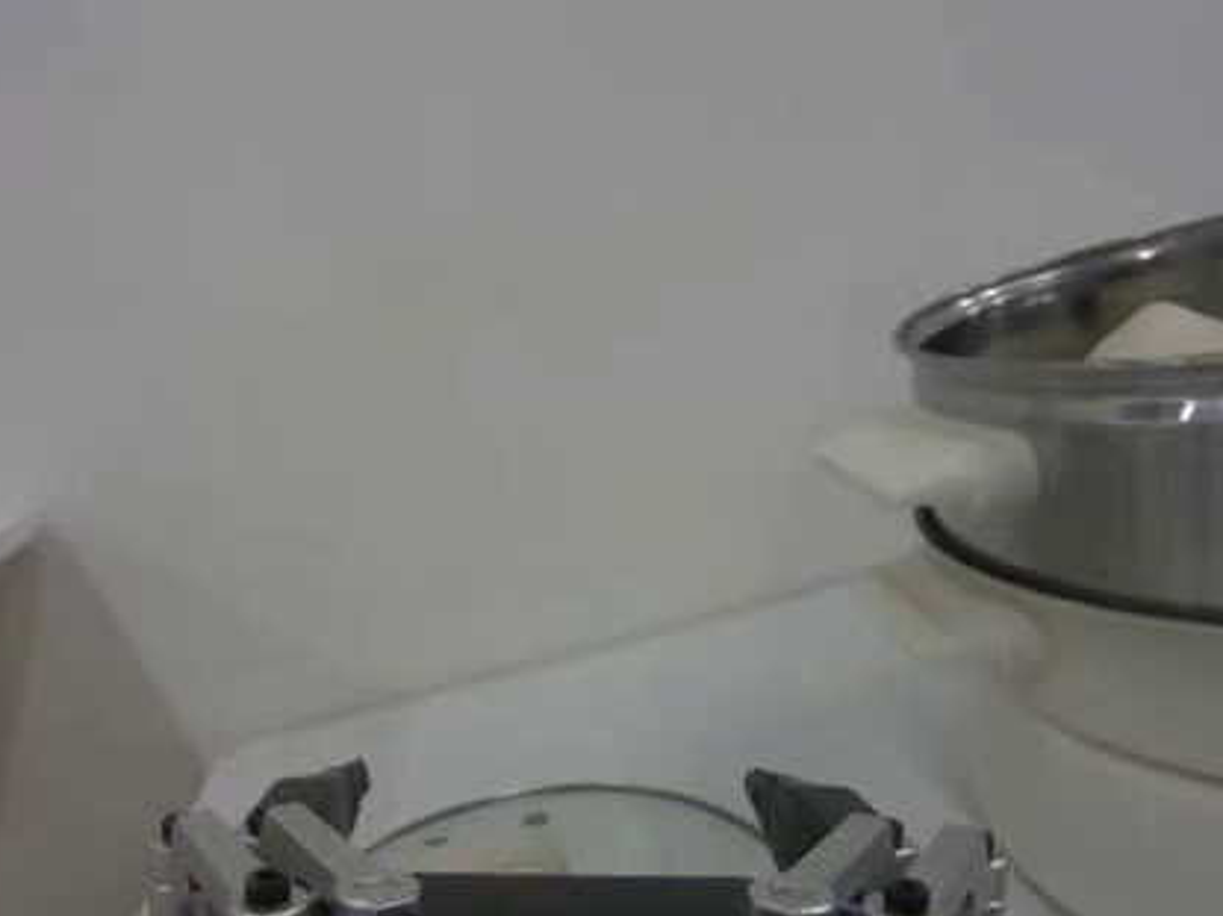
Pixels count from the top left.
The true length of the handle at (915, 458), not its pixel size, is 7.3 centimetres.
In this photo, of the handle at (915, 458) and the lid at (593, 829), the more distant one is the lid.
